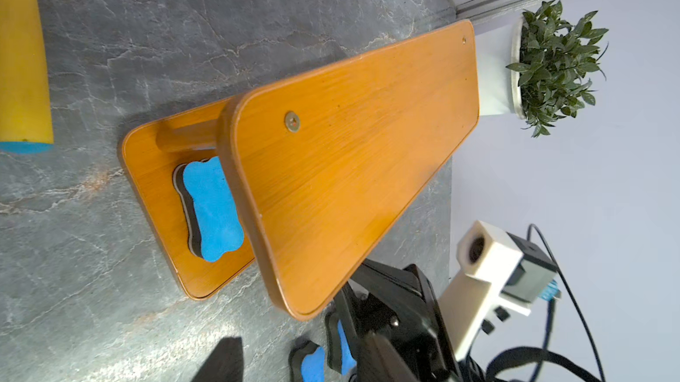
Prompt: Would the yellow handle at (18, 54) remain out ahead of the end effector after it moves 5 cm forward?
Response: yes

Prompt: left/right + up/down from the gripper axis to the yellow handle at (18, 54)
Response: left 14 cm and up 8 cm

